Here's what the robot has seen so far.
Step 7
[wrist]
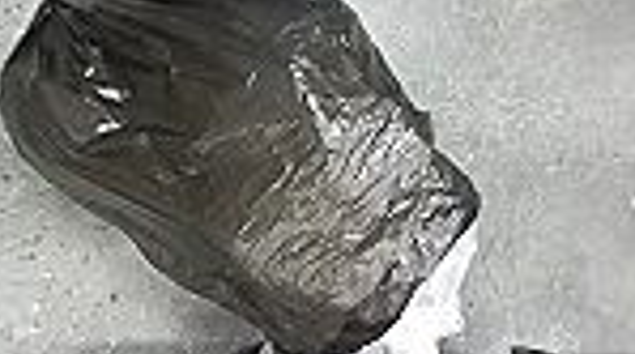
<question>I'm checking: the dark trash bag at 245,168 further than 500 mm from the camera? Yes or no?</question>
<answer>No</answer>
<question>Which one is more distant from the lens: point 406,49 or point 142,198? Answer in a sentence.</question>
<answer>Seen from the camera, of point 406,49 and point 142,198 the further one is point 406,49.</answer>
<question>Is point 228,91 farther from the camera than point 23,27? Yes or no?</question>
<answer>No</answer>
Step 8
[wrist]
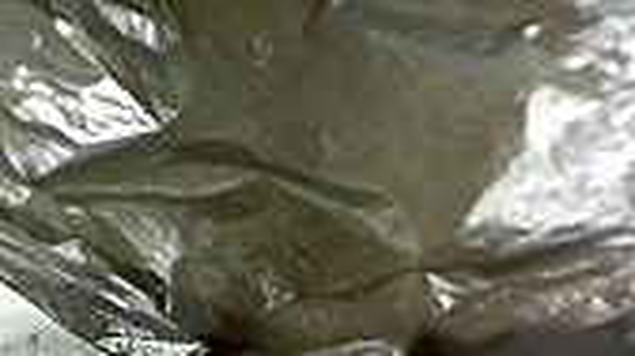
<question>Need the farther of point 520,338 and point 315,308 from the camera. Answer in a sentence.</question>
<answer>Of the two, point 520,338 and point 315,308, the farther is point 315,308.</answer>
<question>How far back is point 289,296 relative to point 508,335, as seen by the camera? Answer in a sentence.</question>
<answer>Along the optical axis, point 289,296 lies beyond point 508,335 by 25 mm.</answer>
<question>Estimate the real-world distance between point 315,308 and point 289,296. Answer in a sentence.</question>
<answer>The Euclidean distance from point 315,308 to point 289,296 measures 12 mm.</answer>
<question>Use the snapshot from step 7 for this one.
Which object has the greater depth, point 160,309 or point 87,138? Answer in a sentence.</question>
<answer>Between point 87,138 and point 160,309, the one that lies farther from the camera is point 160,309.</answer>
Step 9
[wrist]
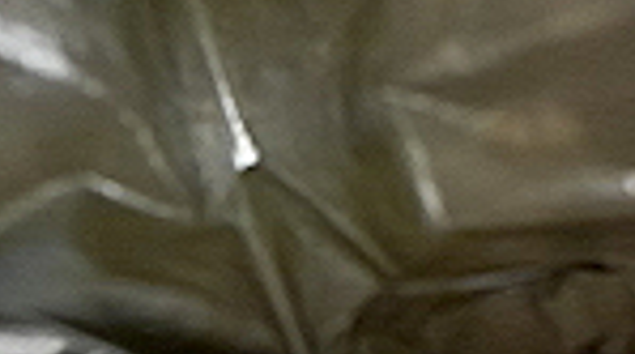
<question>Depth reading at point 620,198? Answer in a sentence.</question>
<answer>The depth at point 620,198 is 111 mm.</answer>
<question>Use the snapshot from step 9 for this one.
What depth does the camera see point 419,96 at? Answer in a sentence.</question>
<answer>Point 419,96 appears at a camera distance of 111 mm.</answer>
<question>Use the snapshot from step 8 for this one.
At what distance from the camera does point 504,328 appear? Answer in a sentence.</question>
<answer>The camera sees point 504,328 at a depth of 132 mm.</answer>
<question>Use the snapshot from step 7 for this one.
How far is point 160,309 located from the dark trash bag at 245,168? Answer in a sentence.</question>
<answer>The distance of point 160,309 from the dark trash bag at 245,168 is about 295 mm.</answer>
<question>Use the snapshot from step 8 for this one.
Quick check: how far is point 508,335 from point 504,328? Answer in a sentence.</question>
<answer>Going straight from point 508,335 to point 504,328 covers 16 mm.</answer>
